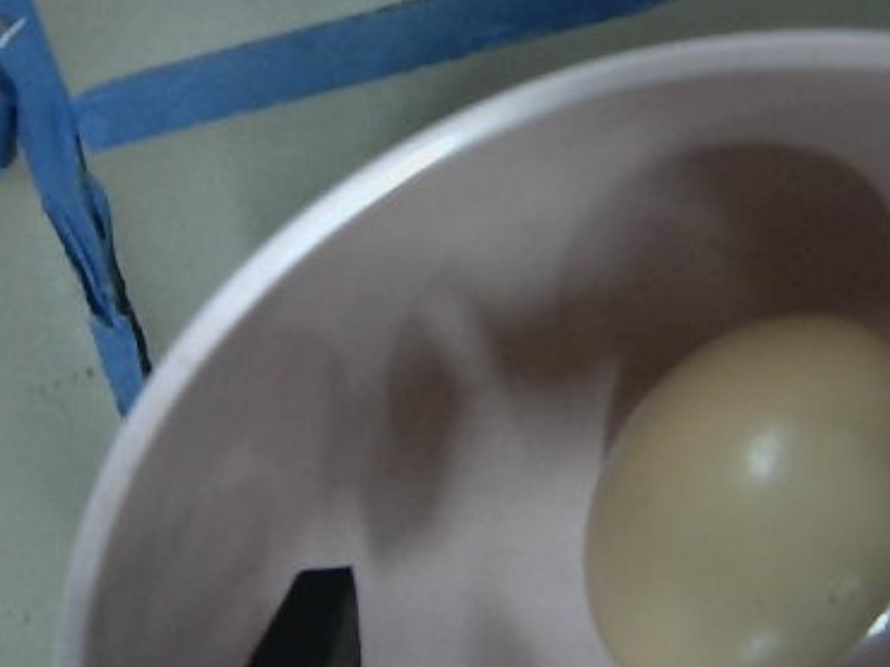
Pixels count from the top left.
the egg lateral displacement from the jaws = Right: 0.3 inches
depth of the egg = 5.5 inches
Own-frame vertical TCP shift toward the egg = Up
